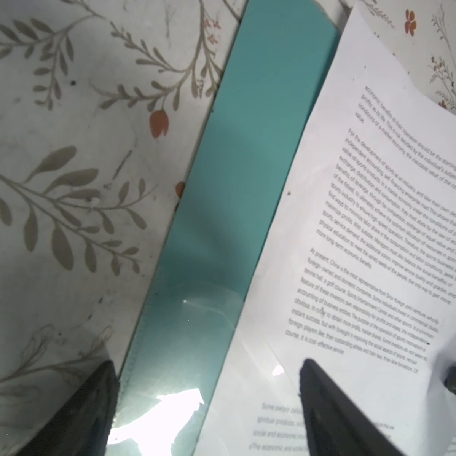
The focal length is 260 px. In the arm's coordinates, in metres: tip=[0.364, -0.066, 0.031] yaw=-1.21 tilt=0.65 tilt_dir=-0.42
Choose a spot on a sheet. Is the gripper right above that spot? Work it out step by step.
Sheet: pixel (418, 230)
Going straight down, the gripper lands at: (183, 353)
Gap right in the image ~ 0.180 m
Gap up in the image ~ 0.046 m
Image right, in the arm's axes = (cos(yaw), sin(yaw)) = (cos(-1.21), sin(-1.21)) = (0.353, -0.936)
Image up, in the arm's axes = (-sin(yaw), cos(yaw)) = (0.936, 0.353)
Move = gap right * image right + gap up * image up = 0.180 * (0.353, -0.936) + 0.046 * (0.936, 0.353) = (0.107, -0.152) m
Goal = tip + move = (0.364, -0.066) + (0.107, -0.152) = (0.471, -0.218) m
Length of the move = sqrt(0.107**2 + (-0.152)**2) = 0.186 m
Lined up (within 0.02 m)? 0.186 >= 0.02, so no
